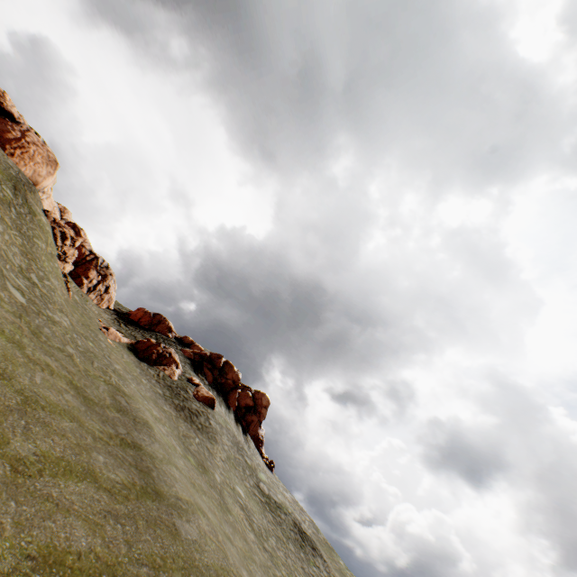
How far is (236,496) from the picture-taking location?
21625 mm

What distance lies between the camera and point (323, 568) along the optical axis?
23984mm

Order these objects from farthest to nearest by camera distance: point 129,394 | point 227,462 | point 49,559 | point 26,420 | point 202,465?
point 227,462, point 202,465, point 129,394, point 26,420, point 49,559

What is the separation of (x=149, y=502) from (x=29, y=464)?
4.32m

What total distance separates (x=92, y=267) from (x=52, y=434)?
34.8 metres

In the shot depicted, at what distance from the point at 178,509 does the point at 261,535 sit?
12505 millimetres

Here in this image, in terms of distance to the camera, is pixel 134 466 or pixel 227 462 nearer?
pixel 134 466

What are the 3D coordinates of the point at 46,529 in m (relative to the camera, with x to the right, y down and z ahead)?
(-5.50, 5.48, 6.55)

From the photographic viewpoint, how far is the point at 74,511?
298 inches

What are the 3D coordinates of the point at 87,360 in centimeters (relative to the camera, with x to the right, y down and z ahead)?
(-1268, 453, 1823)

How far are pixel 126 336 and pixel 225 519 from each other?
2581 cm

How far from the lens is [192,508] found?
11945 millimetres

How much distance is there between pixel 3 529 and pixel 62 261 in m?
29.2

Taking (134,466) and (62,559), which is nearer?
(62,559)

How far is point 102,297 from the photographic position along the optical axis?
131 ft

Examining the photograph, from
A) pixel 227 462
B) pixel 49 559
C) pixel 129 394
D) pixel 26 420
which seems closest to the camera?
pixel 49 559

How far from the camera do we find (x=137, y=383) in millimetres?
23734

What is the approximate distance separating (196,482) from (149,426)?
13.6 ft

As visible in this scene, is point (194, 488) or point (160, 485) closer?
point (160, 485)

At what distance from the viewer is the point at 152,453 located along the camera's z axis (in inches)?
550

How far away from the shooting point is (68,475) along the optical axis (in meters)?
8.47

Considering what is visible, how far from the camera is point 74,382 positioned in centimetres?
1415

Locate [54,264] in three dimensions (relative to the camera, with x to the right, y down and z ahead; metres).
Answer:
(-20.73, -2.12, 25.56)
